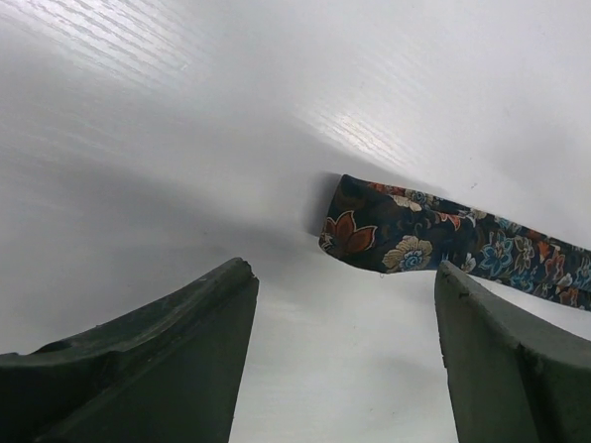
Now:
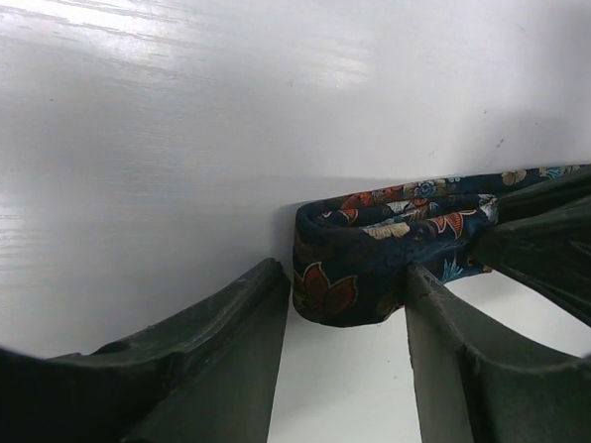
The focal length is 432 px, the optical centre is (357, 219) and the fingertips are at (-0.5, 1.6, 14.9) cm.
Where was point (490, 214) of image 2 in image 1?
[475, 227]
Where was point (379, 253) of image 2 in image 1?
[396, 216]
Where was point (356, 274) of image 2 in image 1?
[376, 225]
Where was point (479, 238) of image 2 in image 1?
[466, 244]
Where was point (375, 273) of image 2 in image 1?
[390, 230]
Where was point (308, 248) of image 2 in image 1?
[347, 199]
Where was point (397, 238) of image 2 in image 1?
[411, 211]
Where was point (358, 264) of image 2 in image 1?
[380, 219]
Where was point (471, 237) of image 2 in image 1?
[462, 239]
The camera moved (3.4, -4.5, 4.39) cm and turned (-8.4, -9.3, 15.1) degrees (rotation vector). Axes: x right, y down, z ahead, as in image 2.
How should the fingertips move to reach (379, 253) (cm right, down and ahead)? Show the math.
Match in image 1: (396, 216)
Lens distortion: small
Without the rotation = (396, 216) rotated by (8.4, 9.3, -15.1) degrees = (458, 132)
Shift in y = 132 - 253 = -121 px
Pixels from centre = 132 - 219 = -87 px
Depth = (focal length * move down - pixels from centre * move ahead) / shift = (432 * (-4.5) - (-87) * 4.39) / (-121) = (-1944 - (-381.93)) / (-121) = -1562.07 / (-121) = 12.9 cm
Right of the camera = (x - centre x) * depth / focal length = (379 - 357) * 12.9 / 432 = 0.7 cm
Down from the camera = (y - centre y) * depth / focal length = (253 - 219) * 12.9 / 432 = 1.0 cm
Offset = (right, down, depth) - fingertips = (0.7, 1.0, 12.9) - (-0.5, 1.6, 14.9) = (1.2, -0.6, -2.0) cm
Would closing now pinch that exact spot? no
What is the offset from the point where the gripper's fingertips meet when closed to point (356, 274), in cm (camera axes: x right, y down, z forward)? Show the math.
Match in image 1: (376, 225)
Lens distortion: small
Without the rotation = (376, 225) rotated by (8.4, 9.3, -15.1) degrees = (440, 147)
Shift in y = 147 - 274 = -127 px
Pixels from centre = 147 - 219 = -72 px
Depth = (focal length * move down - pixels from centre * move ahead) / shift = (432 * (-4.5) - (-72) * 4.39) / (-127) = (-1944 - (-316.08)) / (-127) = -1627.92 / (-127) = 12.8 cm
Right of the camera = (x - centre x) * depth / focal length = (356 - 357) * 12.8 / 432 = 0.0 cm
Down from the camera = (y - centre y) * depth / focal length = (274 - 219) * 12.8 / 432 = 1.6 cm
Offset = (right, down, depth) - fingertips = (0.0, 1.6, 12.8) - (-0.5, 1.6, 14.9) = (0.5, 0.0, -2.1) cm
Would closing now pinch that exact spot? maybe
